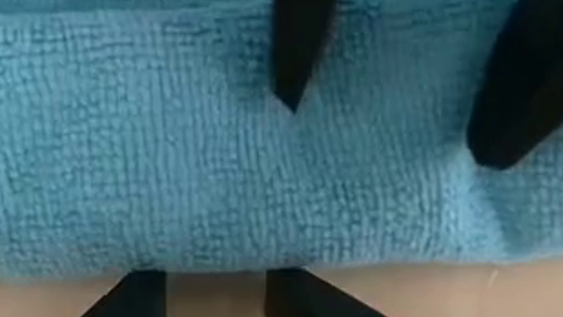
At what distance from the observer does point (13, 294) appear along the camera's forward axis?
0.104m

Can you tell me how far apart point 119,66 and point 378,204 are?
47 millimetres

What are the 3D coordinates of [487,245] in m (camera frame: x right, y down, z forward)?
(0.035, 0.015, 0.109)

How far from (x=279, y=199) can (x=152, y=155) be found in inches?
0.86

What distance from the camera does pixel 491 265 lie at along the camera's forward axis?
11.9 cm

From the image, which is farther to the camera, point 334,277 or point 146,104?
point 334,277

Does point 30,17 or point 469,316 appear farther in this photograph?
point 469,316

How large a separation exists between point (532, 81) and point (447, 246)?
0.031m

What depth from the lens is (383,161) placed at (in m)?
0.100

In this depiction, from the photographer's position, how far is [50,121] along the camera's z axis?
0.088m

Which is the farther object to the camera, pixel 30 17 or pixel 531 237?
pixel 531 237

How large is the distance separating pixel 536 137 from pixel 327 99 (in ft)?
0.099

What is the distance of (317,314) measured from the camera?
84 millimetres

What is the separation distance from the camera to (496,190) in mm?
106

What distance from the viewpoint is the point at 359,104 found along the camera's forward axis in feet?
0.325

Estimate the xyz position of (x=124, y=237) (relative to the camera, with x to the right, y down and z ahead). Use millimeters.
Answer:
(-25, 13, 93)

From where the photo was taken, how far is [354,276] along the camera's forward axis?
11.4cm

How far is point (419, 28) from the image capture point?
0.101 m

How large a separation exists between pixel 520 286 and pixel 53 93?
3.60 inches

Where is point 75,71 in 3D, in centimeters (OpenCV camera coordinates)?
(-3.2, -1.4, 8.8)

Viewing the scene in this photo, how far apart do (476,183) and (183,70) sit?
0.170 ft
